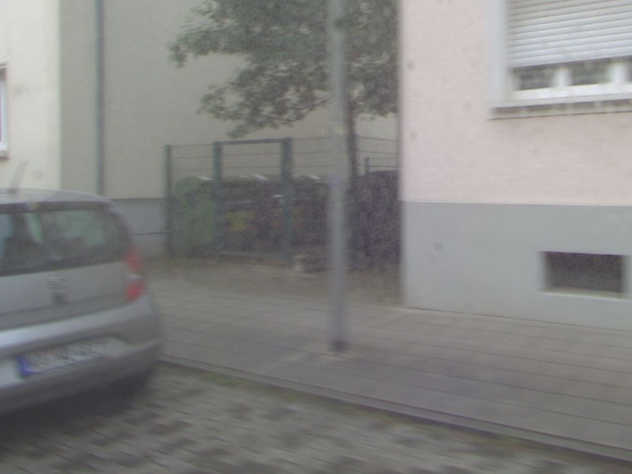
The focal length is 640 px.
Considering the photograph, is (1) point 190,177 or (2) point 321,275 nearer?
(2) point 321,275

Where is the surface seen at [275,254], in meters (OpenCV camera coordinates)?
(-0.72, 0.31, 12.38)

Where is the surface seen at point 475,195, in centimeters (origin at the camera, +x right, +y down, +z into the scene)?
(163, -41, 639)

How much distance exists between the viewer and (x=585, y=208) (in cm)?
560

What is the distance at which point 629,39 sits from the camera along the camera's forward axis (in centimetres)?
543

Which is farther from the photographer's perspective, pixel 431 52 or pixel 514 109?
pixel 431 52

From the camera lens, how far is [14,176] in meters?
11.9

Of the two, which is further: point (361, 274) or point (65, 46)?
point (65, 46)

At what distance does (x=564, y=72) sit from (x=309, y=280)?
179 inches

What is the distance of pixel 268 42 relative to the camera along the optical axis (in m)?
9.59

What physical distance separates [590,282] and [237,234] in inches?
290

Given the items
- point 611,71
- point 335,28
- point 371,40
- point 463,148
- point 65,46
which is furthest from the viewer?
point 65,46

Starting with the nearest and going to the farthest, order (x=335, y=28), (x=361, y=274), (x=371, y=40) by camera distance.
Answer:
1. (x=335, y=28)
2. (x=371, y=40)
3. (x=361, y=274)

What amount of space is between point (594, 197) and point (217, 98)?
9034mm

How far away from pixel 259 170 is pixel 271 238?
1925 millimetres

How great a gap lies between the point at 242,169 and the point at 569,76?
882 cm

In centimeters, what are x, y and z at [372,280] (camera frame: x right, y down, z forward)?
(79, 58, 881)

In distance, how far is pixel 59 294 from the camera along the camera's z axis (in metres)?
4.19

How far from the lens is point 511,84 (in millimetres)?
6180

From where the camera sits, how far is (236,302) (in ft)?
25.4

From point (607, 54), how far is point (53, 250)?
15.9ft

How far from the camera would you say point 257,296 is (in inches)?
319

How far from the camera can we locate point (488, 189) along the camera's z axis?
6277 millimetres
